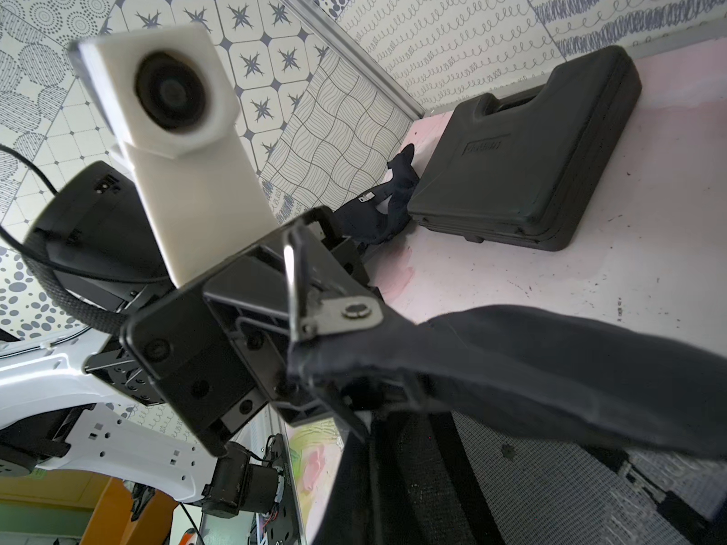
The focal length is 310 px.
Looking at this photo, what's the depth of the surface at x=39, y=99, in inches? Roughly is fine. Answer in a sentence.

The surface at x=39, y=99 sits about 21 inches away.

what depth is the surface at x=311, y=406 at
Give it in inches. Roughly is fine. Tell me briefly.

4 inches, roughly.

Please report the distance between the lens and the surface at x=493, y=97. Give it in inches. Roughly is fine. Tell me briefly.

Somewhere near 17 inches.

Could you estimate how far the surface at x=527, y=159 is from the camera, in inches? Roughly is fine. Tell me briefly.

Roughly 12 inches from the viewpoint.

